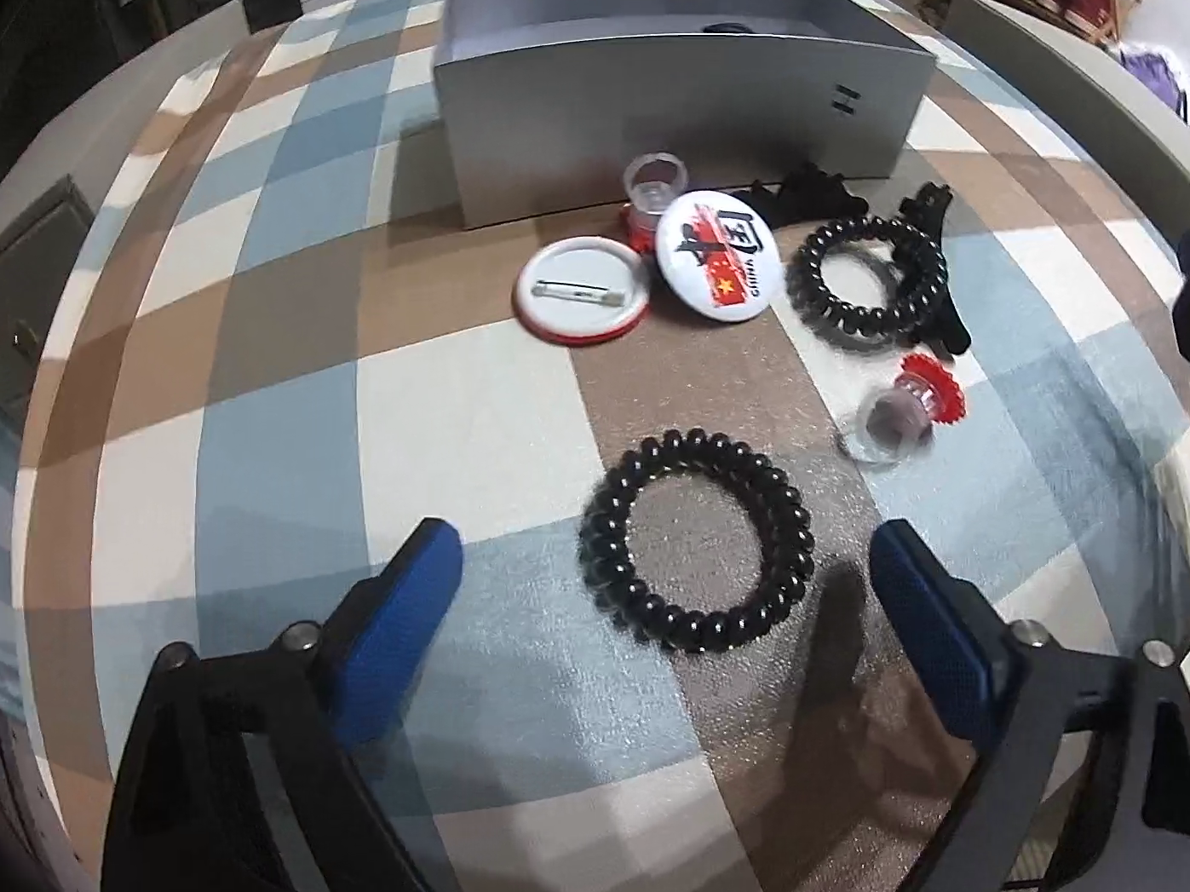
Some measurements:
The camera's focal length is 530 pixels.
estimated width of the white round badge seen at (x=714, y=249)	4.3 cm
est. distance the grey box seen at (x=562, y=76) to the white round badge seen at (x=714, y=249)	7.1 cm
